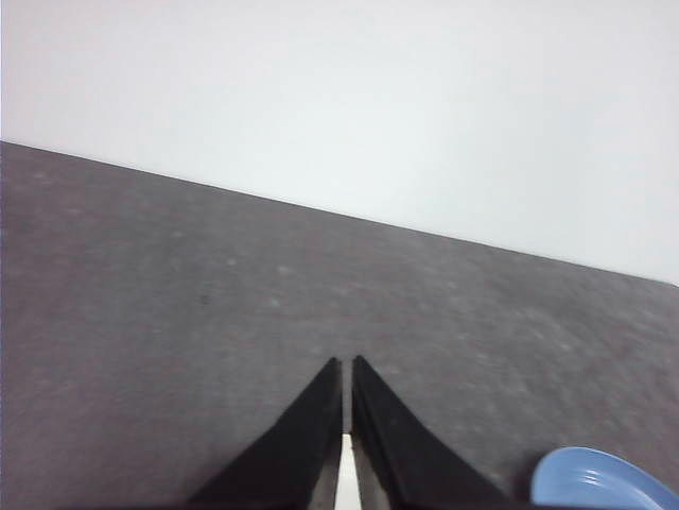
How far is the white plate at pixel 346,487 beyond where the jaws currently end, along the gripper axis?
187 millimetres
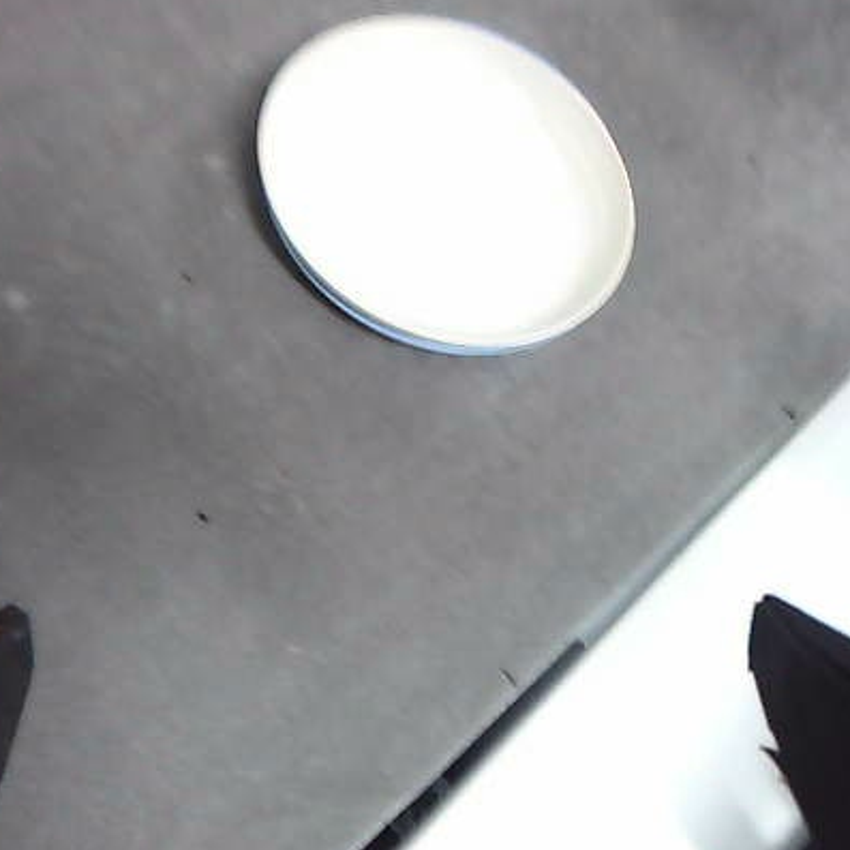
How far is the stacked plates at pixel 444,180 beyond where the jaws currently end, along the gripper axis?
430 millimetres
